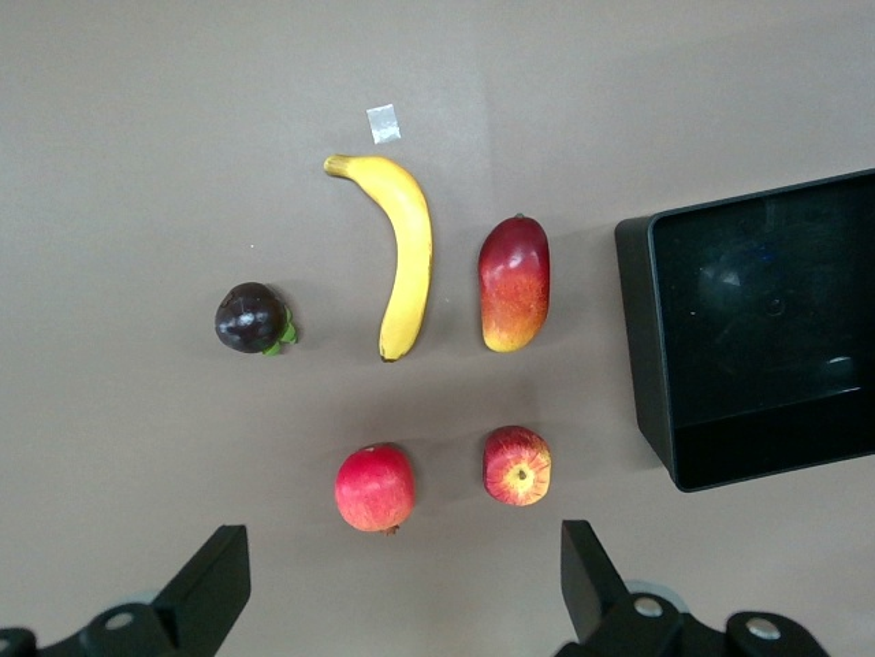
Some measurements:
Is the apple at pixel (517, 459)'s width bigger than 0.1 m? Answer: No.
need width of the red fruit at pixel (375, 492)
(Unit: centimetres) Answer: 7.2 cm.
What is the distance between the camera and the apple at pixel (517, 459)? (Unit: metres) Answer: 0.482 m.
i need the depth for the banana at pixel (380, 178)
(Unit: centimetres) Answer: 45.0 cm.
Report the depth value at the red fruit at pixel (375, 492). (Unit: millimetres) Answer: 477 mm.
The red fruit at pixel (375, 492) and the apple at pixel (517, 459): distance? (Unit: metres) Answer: 0.132 m.
